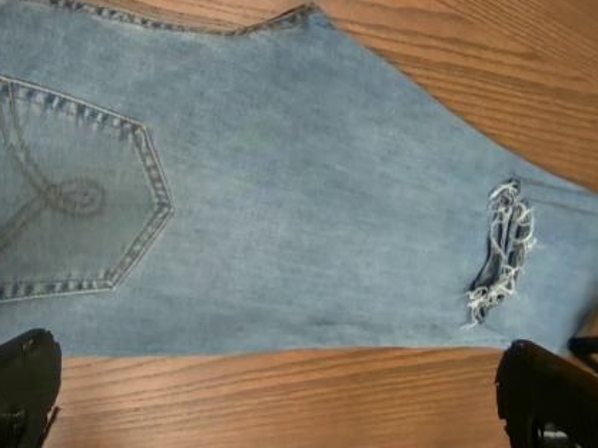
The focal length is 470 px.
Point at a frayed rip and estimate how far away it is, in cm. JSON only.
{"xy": [502, 255], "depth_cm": 45.8}
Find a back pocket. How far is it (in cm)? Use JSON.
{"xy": [25, 191], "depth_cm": 26.7}
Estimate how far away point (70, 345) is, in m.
0.296
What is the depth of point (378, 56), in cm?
36.3
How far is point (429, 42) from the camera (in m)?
0.380
